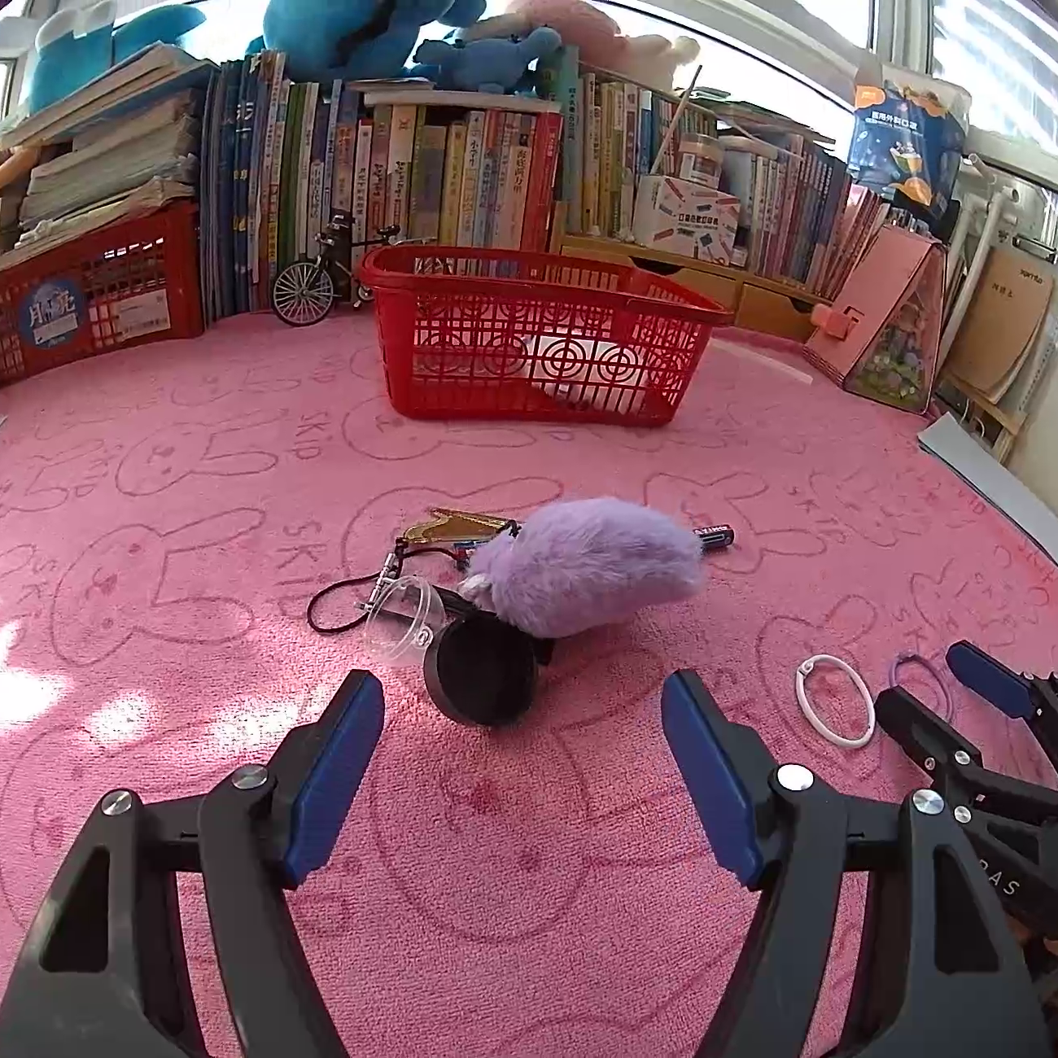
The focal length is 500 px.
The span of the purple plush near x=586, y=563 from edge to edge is 0.033 m.
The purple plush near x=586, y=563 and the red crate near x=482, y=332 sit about 0.170 m from each other.
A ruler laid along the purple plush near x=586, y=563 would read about 0.065 m.
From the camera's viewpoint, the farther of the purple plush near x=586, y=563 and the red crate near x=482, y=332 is the red crate.
